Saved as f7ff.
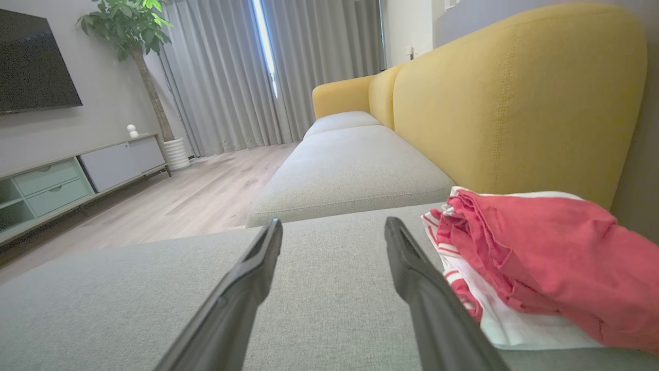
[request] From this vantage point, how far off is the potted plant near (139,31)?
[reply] Roughly 2544 mm.
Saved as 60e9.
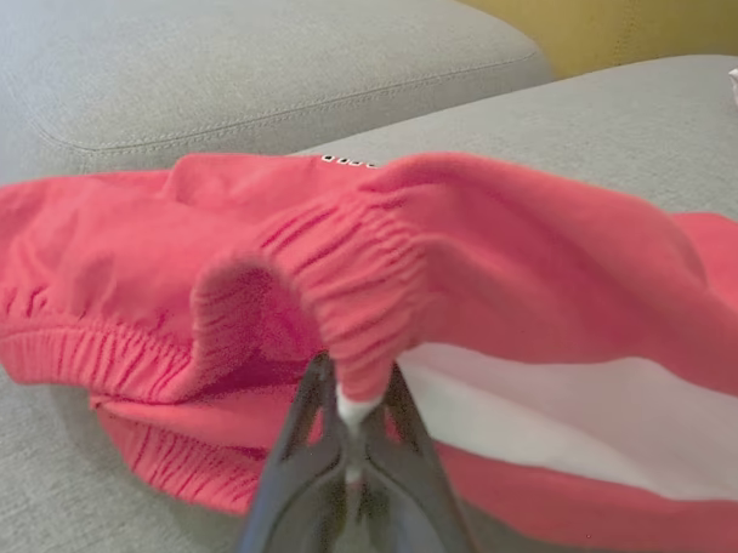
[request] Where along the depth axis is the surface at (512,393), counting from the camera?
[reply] Roughly 122 mm.
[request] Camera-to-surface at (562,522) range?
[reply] Roughly 131 mm.
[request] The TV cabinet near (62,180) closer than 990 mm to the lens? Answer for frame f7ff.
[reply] No.
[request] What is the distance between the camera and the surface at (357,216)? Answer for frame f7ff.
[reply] Roughly 458 mm.
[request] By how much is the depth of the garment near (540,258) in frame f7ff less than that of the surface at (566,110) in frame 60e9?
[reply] 231 mm.
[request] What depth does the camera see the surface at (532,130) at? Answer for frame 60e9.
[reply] Roughly 378 mm.
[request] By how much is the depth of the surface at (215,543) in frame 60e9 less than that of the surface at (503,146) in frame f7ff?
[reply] 364 mm.
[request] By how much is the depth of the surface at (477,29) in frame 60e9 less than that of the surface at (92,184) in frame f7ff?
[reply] 1282 mm.
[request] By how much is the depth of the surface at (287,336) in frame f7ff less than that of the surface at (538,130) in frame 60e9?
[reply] 149 mm.
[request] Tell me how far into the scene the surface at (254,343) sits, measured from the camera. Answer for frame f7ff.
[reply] Roughly 227 mm.
